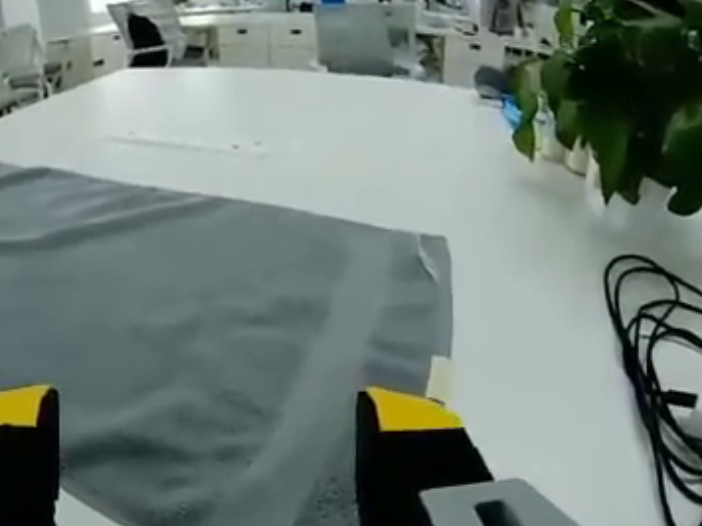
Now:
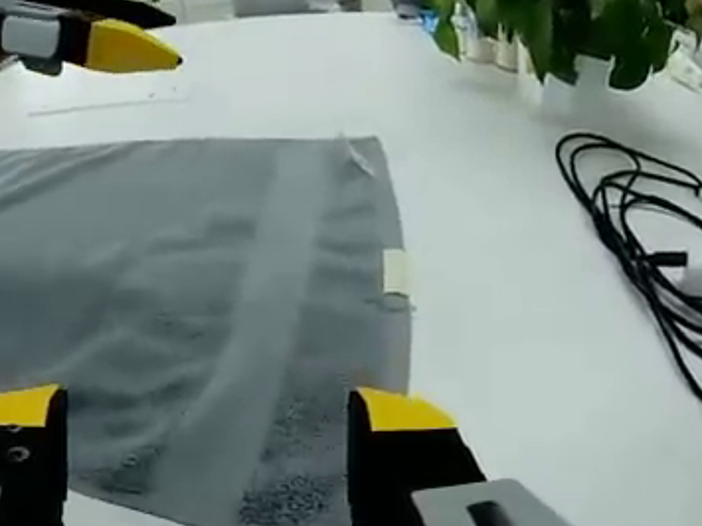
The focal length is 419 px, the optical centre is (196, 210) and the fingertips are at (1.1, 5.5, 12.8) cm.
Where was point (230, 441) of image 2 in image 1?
[269, 509]
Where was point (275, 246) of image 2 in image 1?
[336, 335]
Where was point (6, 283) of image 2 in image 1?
[77, 320]
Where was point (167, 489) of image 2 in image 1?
out of view
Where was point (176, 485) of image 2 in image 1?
out of view
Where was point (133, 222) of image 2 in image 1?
[206, 283]
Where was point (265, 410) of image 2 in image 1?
[304, 486]
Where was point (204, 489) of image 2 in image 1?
out of view
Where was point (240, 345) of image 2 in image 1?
[291, 424]
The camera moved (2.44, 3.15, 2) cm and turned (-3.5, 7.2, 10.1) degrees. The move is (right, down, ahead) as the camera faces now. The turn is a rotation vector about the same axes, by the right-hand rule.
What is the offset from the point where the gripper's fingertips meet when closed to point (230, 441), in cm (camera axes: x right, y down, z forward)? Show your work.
Match in image 1: (269, 509)
Lens distortion: too large to triangulate
Estimated depth ≈ 16.5 cm
Right of the camera ≈ 1.5 cm
Down from the camera ≈ 10.3 cm
Offset = (right, down, depth) - fingertips = (1.5, 10.3, 16.5) - (1.1, 5.5, 12.8) = (0.4, 4.8, 3.7) cm
If I closed now, would that point be between the fingertips? no
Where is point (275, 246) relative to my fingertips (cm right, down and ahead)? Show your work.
Match in image 1: (336, 335)
Lens distortion: too large to triangulate
Estimated depth ≈ 26.9 cm
Right of the camera = (x - centre x) * depth / focal length = (275 - 196) * 26.9 / 419 = 5.1 cm
Down from the camera = (y - centre y) * depth / focal length = (246 - 210) * 26.9 / 419 = 2.3 cm
Offset = (right, down, depth) - fingertips = (5.1, 2.3, 26.9) - (1.1, 5.5, 12.8) = (4.0, -3.2, 14.1) cm
If I closed now, would that point be between the fingertips? no
